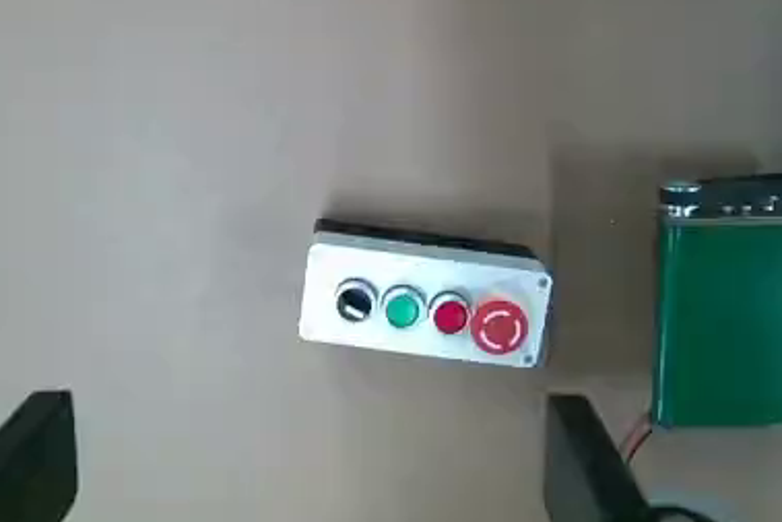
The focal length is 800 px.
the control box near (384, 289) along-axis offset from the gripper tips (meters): 0.389
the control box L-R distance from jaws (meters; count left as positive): -0.020
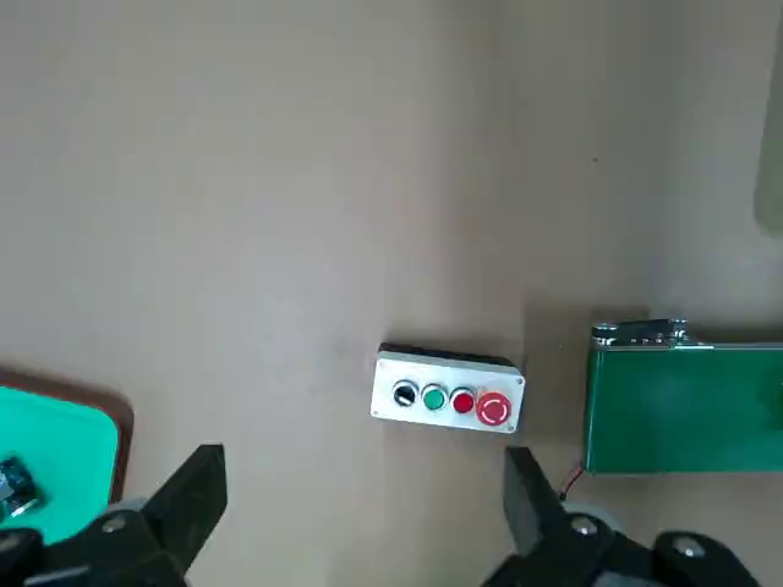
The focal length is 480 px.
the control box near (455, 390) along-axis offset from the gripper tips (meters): 0.371
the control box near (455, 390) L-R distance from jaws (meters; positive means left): -0.072
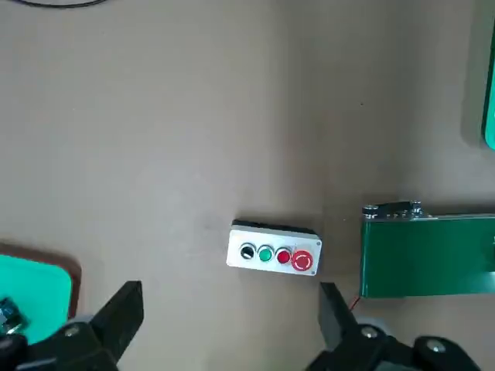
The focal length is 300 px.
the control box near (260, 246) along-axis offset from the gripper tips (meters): 0.383
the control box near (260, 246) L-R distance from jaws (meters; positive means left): -0.023
